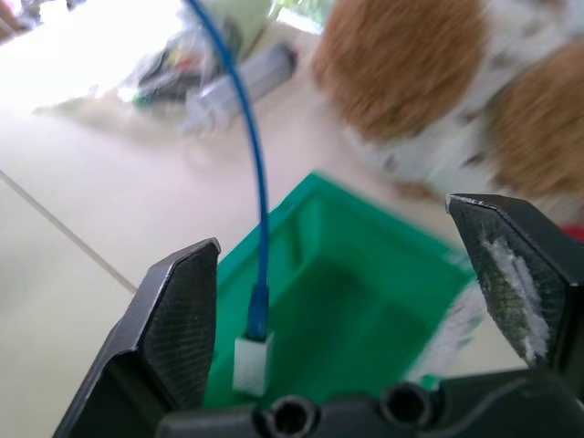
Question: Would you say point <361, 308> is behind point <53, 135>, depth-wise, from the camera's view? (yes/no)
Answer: no

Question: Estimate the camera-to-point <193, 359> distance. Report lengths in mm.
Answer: about 77mm

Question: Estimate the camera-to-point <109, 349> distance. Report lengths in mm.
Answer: about 60mm

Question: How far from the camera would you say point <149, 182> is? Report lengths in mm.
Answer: about 375mm

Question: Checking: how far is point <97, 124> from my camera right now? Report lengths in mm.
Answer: about 428mm

